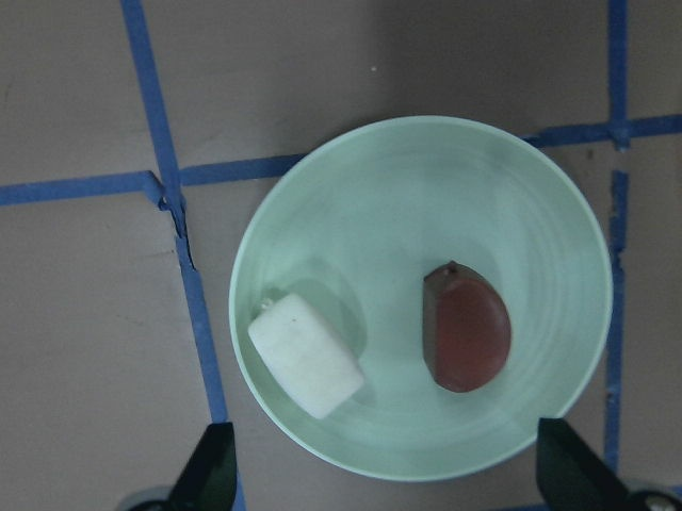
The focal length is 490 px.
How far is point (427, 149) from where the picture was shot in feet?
0.798

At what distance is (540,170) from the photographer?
23.8cm

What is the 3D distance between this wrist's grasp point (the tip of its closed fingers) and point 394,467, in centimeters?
13.7

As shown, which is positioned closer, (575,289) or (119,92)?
(119,92)

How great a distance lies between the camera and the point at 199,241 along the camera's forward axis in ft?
0.865

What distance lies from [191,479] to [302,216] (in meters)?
0.155

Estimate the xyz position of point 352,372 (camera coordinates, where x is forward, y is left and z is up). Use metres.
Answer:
(0.248, -0.004, -0.057)

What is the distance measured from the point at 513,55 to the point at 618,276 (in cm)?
13.7

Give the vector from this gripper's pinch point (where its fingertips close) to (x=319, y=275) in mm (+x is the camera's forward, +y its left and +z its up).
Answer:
(105, 26, 48)

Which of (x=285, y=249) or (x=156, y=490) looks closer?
(x=285, y=249)

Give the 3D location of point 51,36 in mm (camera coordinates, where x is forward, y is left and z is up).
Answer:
(234, 139, 105)

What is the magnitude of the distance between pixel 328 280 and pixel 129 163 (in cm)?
11.8

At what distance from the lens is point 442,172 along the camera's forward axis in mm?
252

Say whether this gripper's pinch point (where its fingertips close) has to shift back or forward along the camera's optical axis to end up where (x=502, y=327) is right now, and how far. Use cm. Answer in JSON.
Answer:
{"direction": "forward", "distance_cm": 7.7}

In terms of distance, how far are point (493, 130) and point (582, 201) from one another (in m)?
0.056

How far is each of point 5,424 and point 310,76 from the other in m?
0.263

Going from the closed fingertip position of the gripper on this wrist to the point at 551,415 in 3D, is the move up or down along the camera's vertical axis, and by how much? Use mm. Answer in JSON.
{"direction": "down", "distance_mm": 30}

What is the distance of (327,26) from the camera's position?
23.9 centimetres

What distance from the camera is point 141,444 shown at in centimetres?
29.4

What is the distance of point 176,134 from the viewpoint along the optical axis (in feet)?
0.815

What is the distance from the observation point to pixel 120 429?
0.291 metres

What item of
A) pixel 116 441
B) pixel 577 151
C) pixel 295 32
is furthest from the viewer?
pixel 116 441

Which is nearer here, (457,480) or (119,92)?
(119,92)

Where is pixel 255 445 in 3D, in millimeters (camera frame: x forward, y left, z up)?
(298, 53, -114)

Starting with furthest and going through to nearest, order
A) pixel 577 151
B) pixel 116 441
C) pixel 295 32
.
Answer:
pixel 116 441
pixel 577 151
pixel 295 32

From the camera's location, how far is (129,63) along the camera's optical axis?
239mm

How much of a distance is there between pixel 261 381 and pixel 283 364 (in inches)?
1.08
